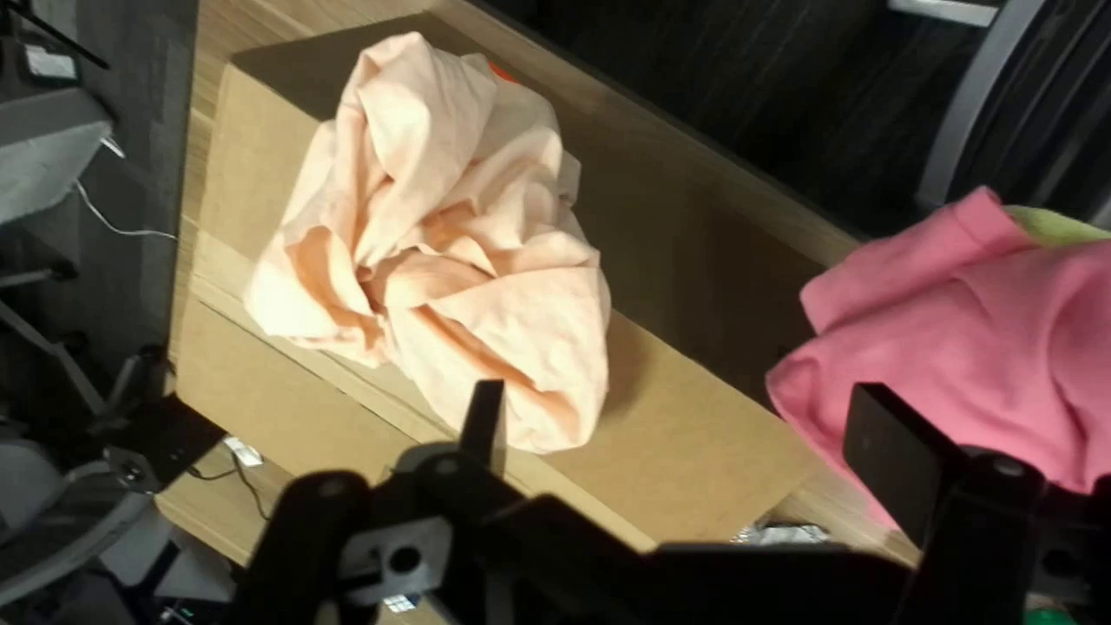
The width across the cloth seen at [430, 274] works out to 0.194 m.
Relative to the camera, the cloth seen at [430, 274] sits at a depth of 0.363 m.
